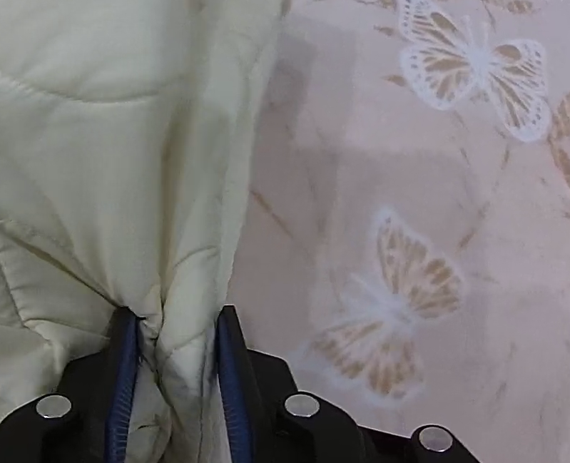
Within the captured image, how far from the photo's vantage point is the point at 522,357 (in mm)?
176

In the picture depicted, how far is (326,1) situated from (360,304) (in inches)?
6.59

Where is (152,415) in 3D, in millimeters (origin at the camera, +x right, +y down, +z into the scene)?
(-30, 46, 99)

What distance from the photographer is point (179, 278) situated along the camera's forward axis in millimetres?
102

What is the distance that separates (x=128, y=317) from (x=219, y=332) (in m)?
0.02

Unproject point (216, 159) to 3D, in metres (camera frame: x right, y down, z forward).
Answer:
(-0.016, -0.017, 0.103)

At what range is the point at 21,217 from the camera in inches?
3.48

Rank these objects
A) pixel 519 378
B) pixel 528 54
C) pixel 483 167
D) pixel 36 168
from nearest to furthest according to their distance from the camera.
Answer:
pixel 36 168
pixel 519 378
pixel 483 167
pixel 528 54

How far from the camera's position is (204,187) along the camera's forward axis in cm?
10.3

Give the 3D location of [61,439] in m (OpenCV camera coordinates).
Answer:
(-0.035, 0.036, 0.061)

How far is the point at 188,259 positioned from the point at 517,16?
0.29m

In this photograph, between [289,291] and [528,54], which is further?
[528,54]

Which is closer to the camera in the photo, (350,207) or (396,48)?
(350,207)

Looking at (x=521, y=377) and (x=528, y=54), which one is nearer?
(x=521, y=377)

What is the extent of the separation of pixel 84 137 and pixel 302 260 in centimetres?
10.7

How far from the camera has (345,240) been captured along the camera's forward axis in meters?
0.18

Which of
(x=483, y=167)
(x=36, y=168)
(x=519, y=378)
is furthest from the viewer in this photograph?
(x=483, y=167)

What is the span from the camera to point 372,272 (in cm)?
18.0

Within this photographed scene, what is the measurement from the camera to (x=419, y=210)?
0.630 feet

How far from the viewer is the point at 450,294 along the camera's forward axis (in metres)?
0.18

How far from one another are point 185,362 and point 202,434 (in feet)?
0.07

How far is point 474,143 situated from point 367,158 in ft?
0.20

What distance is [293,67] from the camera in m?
0.21
